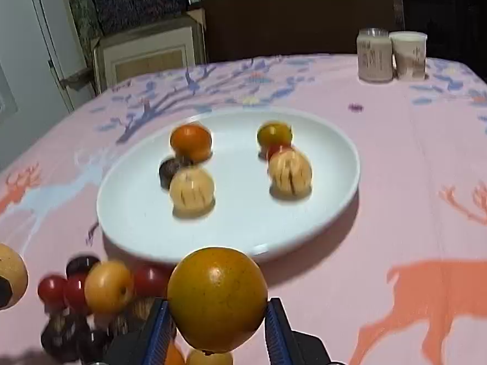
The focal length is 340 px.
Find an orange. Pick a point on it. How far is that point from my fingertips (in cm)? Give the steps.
Where the fingertips would meet: pixel (221, 315), depth ~ 12.9 cm
Orange: pixel (218, 299), depth ~ 11.1 cm
Forward = object depth - fingertip depth = 11.1 - 12.9 = -1.8 cm
Right of the fingertips ~ -0.1 cm
Down from the fingertips ~ -1.1 cm
Distance = sqrt(forward**2 + right**2 + down**2) = sqrt((-1.8)**2 + (-0.1)**2 + (-1.1)**2) = 2.1 cm
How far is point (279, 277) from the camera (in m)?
0.251
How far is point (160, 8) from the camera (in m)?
1.457
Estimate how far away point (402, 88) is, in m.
0.484
